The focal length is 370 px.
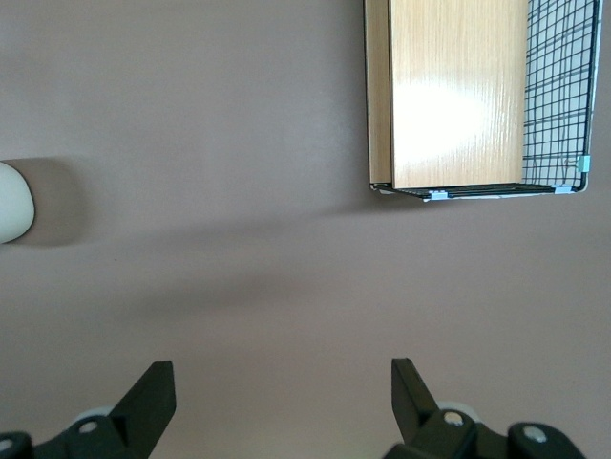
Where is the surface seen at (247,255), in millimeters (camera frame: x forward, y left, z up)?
(600, 101, -42)

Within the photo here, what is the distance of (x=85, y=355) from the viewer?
0.617 meters

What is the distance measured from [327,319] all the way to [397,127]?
1.122ft

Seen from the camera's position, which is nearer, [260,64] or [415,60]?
[415,60]

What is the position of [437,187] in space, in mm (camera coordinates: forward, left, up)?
(440, -153, 51)

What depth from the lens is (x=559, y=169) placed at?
374mm

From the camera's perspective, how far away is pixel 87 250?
591mm

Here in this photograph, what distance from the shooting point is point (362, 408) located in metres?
0.648

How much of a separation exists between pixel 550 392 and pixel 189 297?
659mm

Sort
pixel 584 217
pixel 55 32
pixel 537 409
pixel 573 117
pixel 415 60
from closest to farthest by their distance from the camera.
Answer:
pixel 573 117 < pixel 415 60 < pixel 55 32 < pixel 584 217 < pixel 537 409

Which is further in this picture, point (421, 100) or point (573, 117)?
point (421, 100)

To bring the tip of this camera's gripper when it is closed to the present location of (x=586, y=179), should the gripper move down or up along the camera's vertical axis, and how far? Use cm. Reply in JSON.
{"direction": "up", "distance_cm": 10.1}

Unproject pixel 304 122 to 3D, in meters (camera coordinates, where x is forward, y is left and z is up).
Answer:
(0.571, 0.009, 0.166)

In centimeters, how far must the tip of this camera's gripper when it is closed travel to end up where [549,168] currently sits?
37.6

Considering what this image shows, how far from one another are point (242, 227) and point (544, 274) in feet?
1.688

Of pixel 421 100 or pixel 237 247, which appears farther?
pixel 237 247

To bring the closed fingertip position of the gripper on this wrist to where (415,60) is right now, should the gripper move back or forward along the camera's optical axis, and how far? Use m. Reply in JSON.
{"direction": "forward", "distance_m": 0.256}

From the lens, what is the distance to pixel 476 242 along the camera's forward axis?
0.609 meters

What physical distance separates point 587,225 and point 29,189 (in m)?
0.907

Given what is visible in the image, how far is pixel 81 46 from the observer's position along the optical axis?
544 millimetres

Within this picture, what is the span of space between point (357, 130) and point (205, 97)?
239mm

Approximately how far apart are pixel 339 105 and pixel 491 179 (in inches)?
9.97

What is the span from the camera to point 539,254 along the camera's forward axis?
615 mm

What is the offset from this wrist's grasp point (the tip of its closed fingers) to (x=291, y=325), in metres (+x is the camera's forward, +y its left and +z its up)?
(0.465, 0.021, -0.107)

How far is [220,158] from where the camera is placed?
57.6cm

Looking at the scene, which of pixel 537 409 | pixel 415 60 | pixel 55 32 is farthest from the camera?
pixel 537 409

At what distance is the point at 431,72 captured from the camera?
413mm
